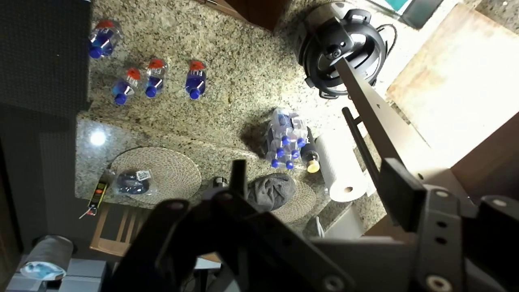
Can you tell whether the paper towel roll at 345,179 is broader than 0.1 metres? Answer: yep
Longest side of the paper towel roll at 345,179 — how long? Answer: around 0.32 metres
